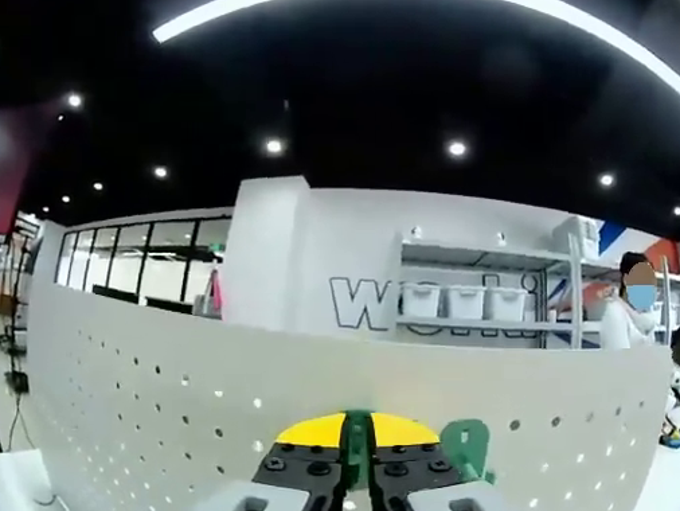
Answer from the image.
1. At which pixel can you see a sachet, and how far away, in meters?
I can't answer that: there isn't a sachet in the photo.
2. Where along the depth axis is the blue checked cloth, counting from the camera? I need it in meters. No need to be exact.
I'd need a view that shows the blue checked cloth, and this one doesn't.
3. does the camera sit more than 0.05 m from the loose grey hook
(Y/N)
I can't find the loose grey hook in this picture.
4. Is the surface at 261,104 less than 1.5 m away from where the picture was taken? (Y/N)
N
